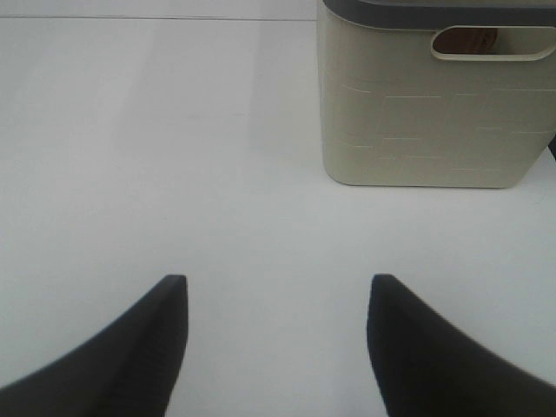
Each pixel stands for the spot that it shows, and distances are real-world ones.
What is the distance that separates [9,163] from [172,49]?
27.8 centimetres

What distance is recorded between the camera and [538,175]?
47.8 centimetres

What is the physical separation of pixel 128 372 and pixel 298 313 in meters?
0.318

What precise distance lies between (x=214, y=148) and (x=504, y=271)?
0.328 m

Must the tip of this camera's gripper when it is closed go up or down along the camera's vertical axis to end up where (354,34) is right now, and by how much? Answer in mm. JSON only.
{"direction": "up", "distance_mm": 150}

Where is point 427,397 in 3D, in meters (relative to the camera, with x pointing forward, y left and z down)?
(0.083, -0.028, 0.039)

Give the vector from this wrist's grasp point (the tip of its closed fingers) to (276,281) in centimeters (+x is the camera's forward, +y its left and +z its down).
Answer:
(27.8, 0.2, 5.0)

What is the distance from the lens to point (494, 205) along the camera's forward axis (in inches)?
17.84

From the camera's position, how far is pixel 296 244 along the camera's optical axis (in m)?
0.423

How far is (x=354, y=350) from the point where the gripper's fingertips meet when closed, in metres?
0.265

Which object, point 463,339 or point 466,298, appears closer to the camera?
point 463,339

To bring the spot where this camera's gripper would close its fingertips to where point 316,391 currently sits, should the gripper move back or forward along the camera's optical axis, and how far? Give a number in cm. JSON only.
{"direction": "forward", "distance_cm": 21.9}

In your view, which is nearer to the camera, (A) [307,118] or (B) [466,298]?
(B) [466,298]

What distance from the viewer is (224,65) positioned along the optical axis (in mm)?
620

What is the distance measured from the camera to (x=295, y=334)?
36.7 centimetres

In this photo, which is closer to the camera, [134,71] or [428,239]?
[428,239]

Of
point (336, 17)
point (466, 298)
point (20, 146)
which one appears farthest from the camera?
point (20, 146)

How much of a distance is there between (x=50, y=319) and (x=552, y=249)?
46.2 cm

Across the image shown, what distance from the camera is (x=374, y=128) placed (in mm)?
397

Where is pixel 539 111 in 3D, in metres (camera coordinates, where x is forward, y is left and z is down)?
(0.375, -0.223, -0.070)

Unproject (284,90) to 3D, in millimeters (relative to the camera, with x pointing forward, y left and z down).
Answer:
(582, -9, -138)

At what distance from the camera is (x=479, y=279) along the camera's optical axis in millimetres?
401

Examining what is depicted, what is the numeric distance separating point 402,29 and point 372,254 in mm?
204

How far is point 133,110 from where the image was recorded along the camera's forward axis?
55.2cm

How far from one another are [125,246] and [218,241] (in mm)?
89

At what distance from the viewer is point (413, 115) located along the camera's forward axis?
0.382m

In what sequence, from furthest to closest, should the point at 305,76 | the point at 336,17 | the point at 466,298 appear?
the point at 305,76, the point at 466,298, the point at 336,17
